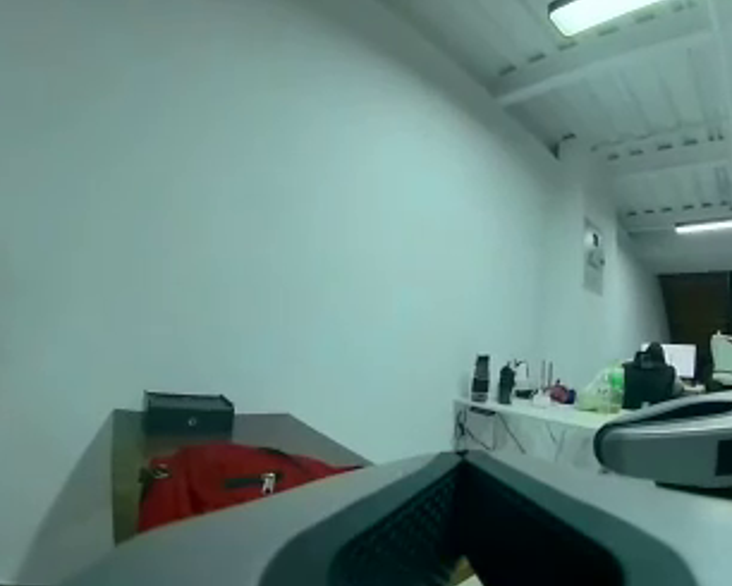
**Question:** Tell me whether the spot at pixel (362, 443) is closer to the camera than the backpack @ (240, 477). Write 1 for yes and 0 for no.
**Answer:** 0

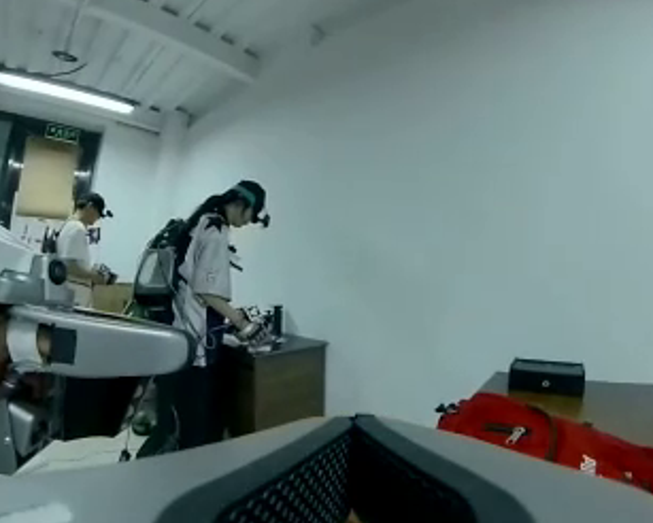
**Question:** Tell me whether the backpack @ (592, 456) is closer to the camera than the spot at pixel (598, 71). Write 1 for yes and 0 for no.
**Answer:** 1

